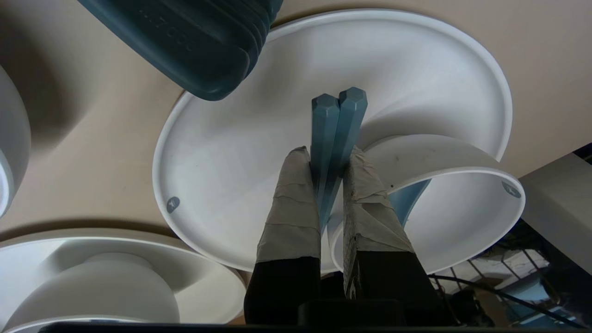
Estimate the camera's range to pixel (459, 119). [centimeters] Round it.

Measured from the camera, pixel (459, 119) is 19 centimeters away.

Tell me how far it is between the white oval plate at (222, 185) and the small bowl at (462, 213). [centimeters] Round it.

From the white oval plate at (222, 185) to the small bowl at (462, 213) it is 17 centimeters.

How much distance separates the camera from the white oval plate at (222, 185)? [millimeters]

From the lens, the white oval plate at (222, 185) is about 203 millimeters away.

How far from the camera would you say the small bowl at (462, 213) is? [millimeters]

Measured from the camera, the small bowl at (462, 213) is 211 millimeters away.

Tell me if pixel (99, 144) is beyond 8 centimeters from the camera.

Yep.

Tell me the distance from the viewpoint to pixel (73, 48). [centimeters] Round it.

Pixel (73, 48) sits 13 centimeters from the camera.

